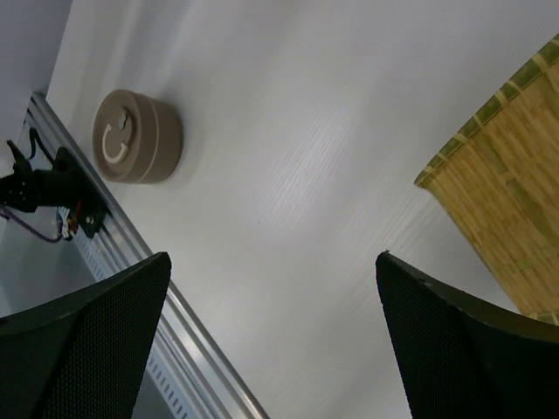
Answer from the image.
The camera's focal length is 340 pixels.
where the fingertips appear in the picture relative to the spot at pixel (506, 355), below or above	Above
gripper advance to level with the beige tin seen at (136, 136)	248 mm
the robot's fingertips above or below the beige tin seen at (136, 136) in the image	Below
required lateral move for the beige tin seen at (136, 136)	Left
